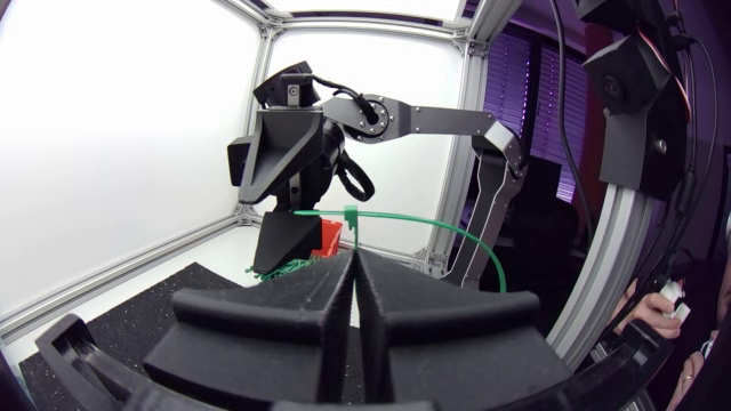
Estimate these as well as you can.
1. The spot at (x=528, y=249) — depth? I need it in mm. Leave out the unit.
1092
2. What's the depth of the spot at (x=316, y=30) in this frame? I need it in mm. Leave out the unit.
791
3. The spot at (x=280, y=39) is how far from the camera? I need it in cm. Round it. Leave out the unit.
83
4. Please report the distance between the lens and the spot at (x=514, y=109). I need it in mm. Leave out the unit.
2231
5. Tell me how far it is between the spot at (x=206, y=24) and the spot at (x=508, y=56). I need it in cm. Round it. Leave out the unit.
274
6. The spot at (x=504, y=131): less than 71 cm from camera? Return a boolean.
true
